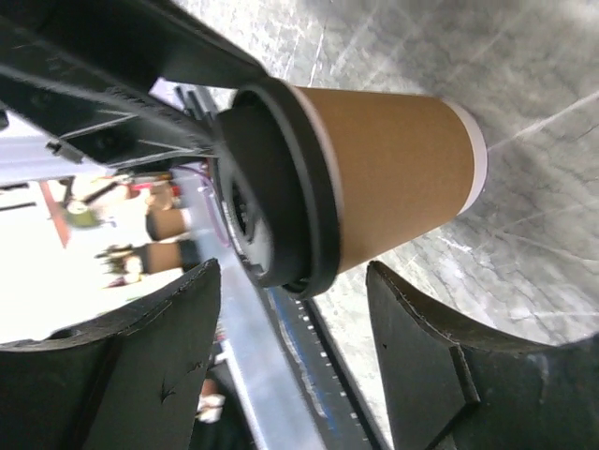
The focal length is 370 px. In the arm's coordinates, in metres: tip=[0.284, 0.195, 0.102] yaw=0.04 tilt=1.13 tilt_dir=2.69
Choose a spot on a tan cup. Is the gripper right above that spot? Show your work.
Tan cup: pixel (406, 155)
Spot straight below the gripper: (293, 268)
Offset right in the image ≈ 0.015 m
Offset up in the image ≈ 0.045 m
Image right, in the arm's axes = (cos(yaw), sin(yaw)) = (cos(0.04), sin(0.04)) = (0.999, 0.040)
Image up, in the arm's axes = (-sin(yaw), cos(yaw)) = (-0.040, 0.999)
Move = offset right × image right + offset up × image up = 0.015 × (0.999, 0.040) + 0.045 × (-0.040, 0.999) = (0.013, 0.046) m
New position = tip + move = (0.284, 0.195) + (0.013, 0.046) = (0.297, 0.241) m
Length of the move = √(0.013² + 0.046²) = 0.048 m
Lined up (within 0.02 m)? 0.048 ≥ 0.02, so no
